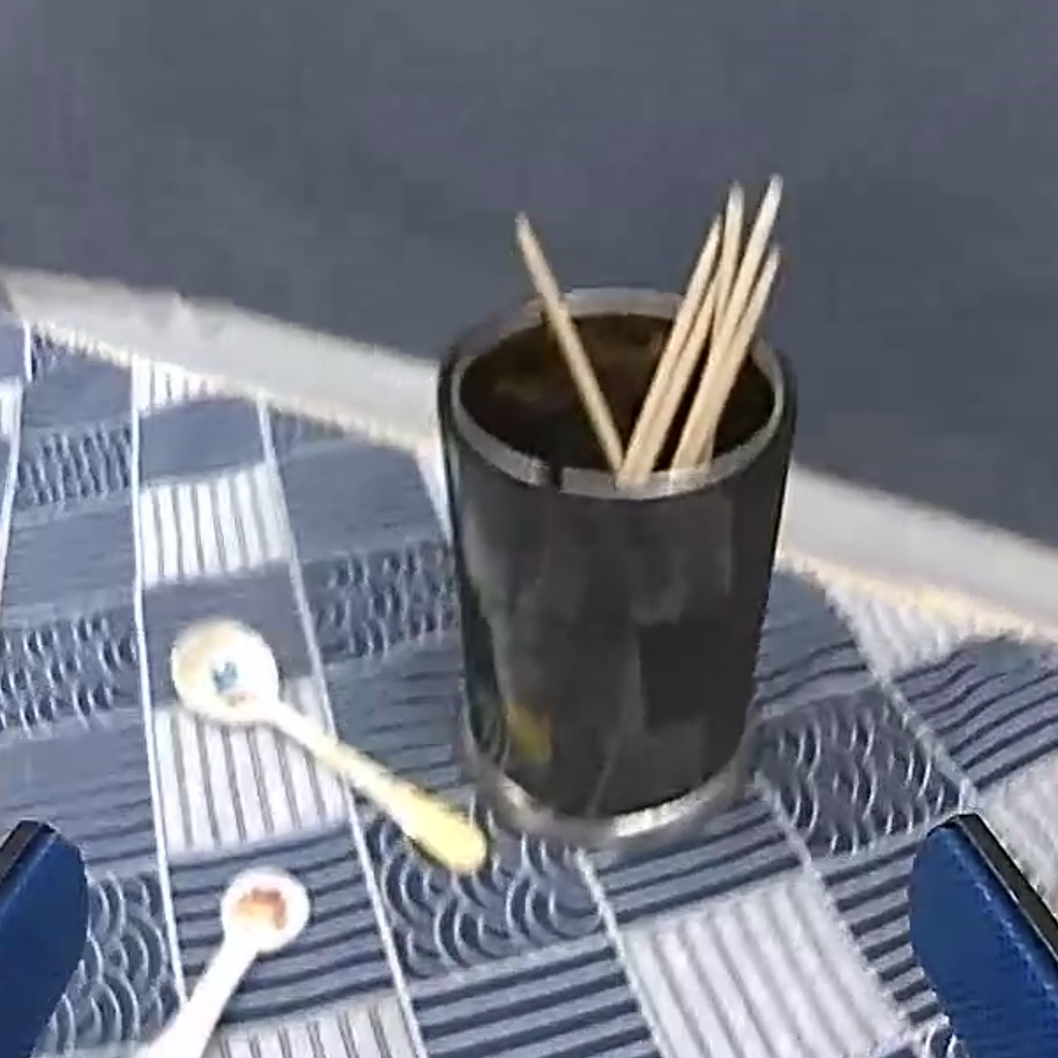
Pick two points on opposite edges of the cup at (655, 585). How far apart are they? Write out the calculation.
Actual size ≈ 10.1 cm
Edge pixels: (452, 557), (768, 602)
Size in the image = √((768 - 452)² + (602 - 557)²) = 319 px
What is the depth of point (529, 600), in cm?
31.8
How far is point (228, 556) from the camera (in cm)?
50.9
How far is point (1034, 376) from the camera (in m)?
0.41
